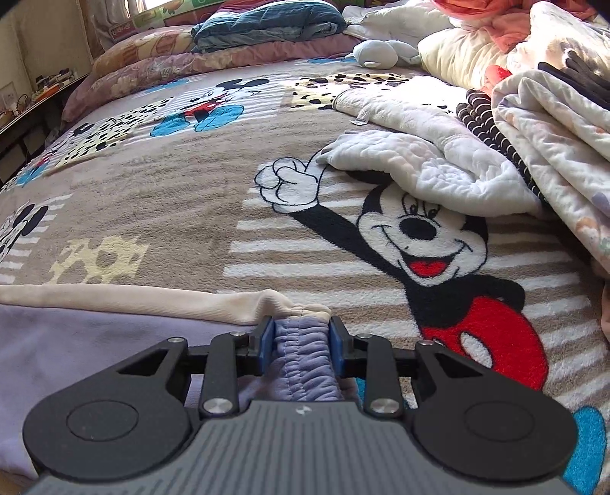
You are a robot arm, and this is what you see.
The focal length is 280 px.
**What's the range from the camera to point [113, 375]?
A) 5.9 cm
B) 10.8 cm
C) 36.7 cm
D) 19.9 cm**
A

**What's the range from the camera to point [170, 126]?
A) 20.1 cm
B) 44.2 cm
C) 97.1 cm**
B

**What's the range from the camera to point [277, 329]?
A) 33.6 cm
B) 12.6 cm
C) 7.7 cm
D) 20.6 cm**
B

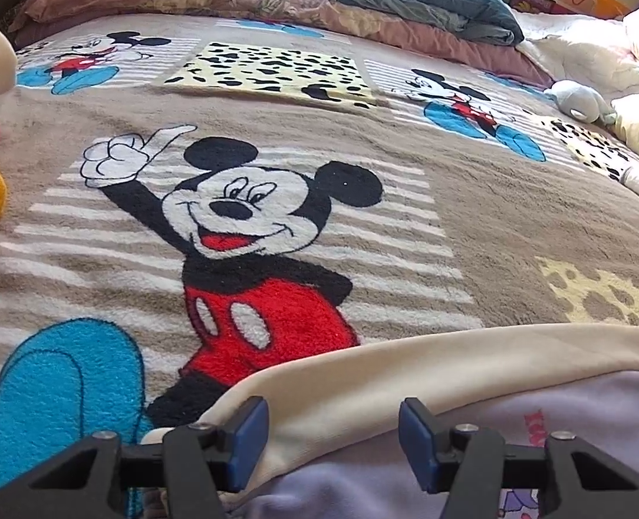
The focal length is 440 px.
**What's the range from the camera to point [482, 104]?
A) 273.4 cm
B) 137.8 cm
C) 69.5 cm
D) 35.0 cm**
C

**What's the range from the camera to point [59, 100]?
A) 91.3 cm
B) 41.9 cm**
B

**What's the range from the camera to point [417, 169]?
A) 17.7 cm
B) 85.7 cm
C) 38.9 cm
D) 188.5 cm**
C

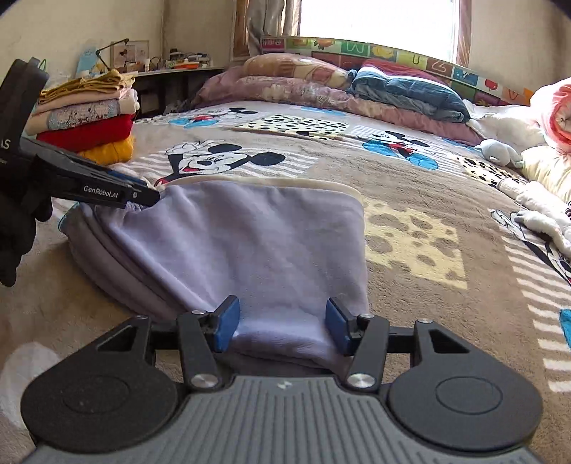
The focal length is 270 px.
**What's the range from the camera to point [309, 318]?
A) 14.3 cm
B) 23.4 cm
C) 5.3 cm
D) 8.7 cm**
A

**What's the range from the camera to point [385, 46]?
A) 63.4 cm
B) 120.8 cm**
B

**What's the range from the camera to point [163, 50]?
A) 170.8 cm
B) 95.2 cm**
A

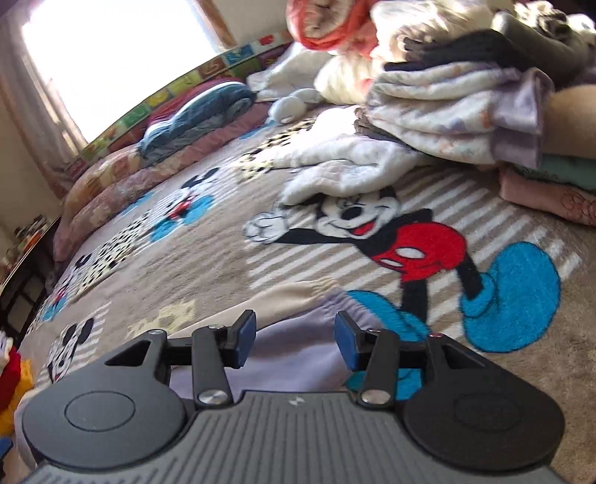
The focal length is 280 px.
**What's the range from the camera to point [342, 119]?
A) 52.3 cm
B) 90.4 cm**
A

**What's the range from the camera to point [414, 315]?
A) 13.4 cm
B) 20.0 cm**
B

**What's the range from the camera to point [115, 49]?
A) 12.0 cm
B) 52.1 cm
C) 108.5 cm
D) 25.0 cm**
C

